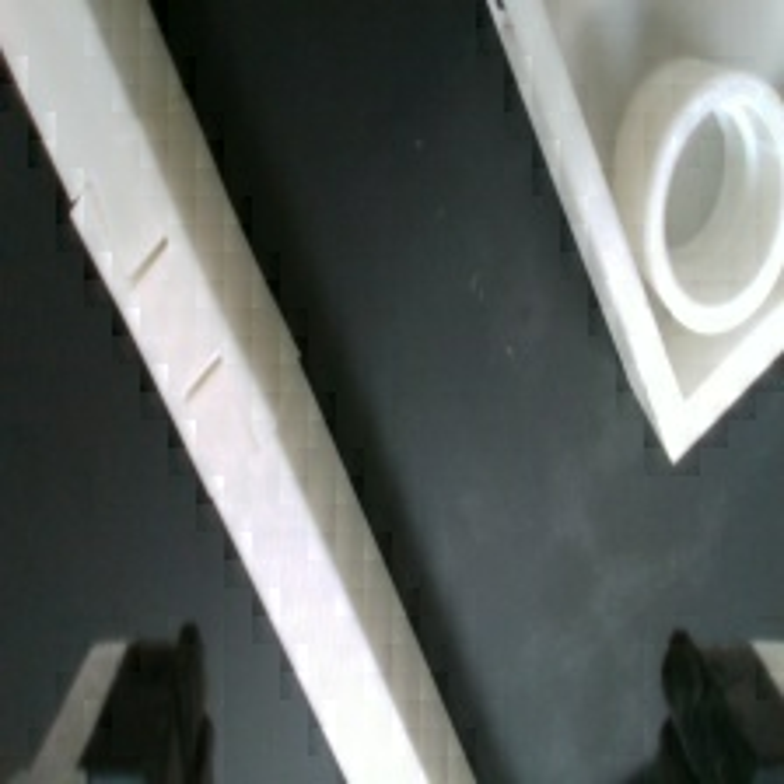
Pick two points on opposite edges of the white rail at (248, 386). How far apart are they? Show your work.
Physical size ≈ 3.4 cm
Edges: (173, 419), (298, 366)
Apparent size = sqrt((298 - 173)^2 + (419 - 366)^2) = 136 px
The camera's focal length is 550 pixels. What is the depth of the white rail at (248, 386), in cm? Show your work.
Distance = focal length * physical size / apparent size = 550 * 3.4 / 136 = 13.8 cm
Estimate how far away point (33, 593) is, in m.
0.184
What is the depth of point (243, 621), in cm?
18.4
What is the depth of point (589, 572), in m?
0.175
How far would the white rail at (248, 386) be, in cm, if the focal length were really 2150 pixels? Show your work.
Distance = focal length * physical size / apparent size = 2150 * 3.4 / 136 = 53.8 cm
